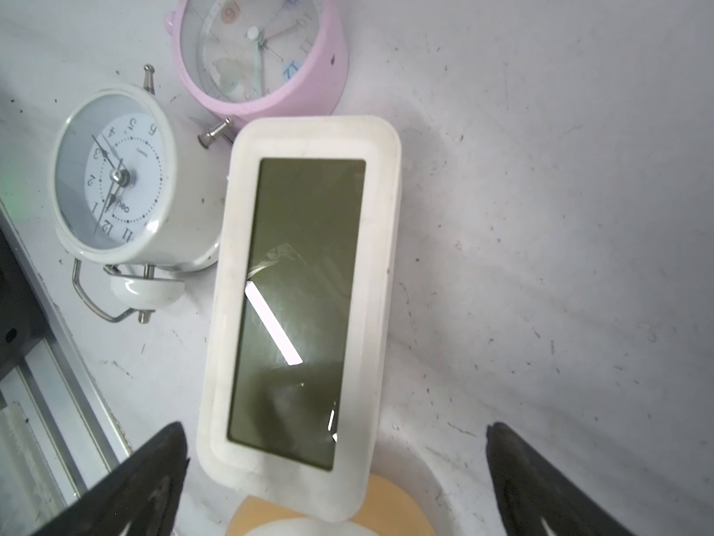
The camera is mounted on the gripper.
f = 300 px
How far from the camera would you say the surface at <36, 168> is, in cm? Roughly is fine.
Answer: Close to 19 centimeters.
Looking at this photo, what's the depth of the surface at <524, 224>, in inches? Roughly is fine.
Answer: 6 inches from the camera.
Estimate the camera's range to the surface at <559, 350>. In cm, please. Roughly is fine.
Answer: The camera is 14 centimeters from the surface at <559, 350>.
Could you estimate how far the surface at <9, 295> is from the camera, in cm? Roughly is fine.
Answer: Approximately 18 centimeters.
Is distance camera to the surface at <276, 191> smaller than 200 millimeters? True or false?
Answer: true
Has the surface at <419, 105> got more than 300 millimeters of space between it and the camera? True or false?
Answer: false
